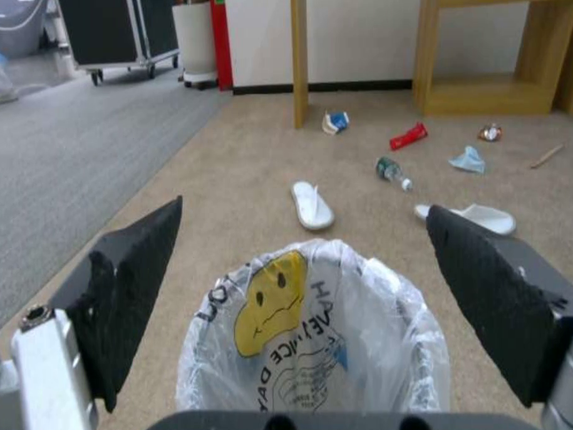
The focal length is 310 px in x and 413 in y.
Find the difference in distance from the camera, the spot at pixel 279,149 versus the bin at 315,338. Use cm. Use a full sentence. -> The difference in camera distance, the spot at pixel 279,149 minus the bin at 315,338, is 99 cm.
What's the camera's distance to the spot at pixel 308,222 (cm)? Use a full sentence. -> The spot at pixel 308,222 has a depth from the camera of 91 cm.
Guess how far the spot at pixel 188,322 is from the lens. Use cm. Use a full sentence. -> The distance between the camera and the spot at pixel 188,322 comes out to 70 cm.
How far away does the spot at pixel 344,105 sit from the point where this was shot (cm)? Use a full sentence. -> The photo places the spot at pixel 344,105 at a depth of 182 cm.
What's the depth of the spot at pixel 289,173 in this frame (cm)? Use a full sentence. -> The spot at pixel 289,173 lies at roughly 123 cm from the camera.
